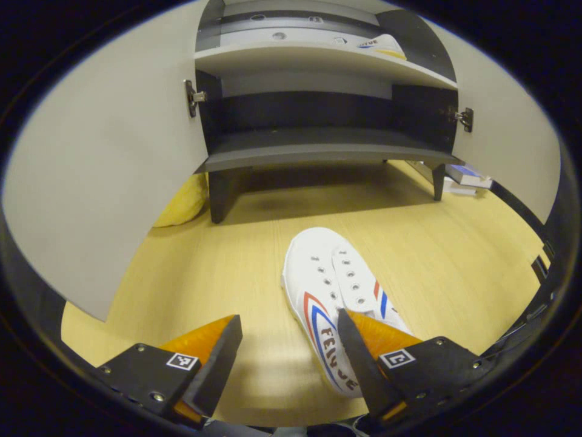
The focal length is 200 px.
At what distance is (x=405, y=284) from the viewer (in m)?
0.199

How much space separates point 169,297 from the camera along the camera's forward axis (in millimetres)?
198

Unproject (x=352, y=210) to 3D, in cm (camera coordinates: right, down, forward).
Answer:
(11.0, -1.7, 33.5)

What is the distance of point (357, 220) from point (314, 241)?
13.2 centimetres

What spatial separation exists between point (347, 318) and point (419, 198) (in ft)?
1.201

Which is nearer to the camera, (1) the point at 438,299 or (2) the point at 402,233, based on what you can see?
(1) the point at 438,299

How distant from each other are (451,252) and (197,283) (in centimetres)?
38.3

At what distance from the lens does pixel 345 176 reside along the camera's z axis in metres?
0.443

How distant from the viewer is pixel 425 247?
24.6 centimetres

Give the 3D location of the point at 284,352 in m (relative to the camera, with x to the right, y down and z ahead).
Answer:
(-0.005, 0.146, 0.144)

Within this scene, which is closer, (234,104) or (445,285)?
(445,285)

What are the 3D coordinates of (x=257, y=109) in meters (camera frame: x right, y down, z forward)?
(-0.081, -0.302, 0.400)

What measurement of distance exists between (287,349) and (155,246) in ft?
0.933

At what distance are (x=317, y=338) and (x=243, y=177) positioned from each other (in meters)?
0.431

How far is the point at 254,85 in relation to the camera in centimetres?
35.4

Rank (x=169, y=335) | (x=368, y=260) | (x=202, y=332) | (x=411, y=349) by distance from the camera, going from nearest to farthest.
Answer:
(x=411, y=349)
(x=202, y=332)
(x=169, y=335)
(x=368, y=260)

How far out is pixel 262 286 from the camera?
21.5 cm

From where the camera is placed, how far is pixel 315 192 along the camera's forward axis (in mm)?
390

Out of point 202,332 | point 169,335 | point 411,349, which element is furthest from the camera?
point 169,335

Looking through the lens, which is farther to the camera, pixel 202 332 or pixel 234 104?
pixel 234 104

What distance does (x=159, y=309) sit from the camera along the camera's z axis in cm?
18.0

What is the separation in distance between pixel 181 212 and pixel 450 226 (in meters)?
0.495

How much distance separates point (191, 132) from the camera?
0.197 metres
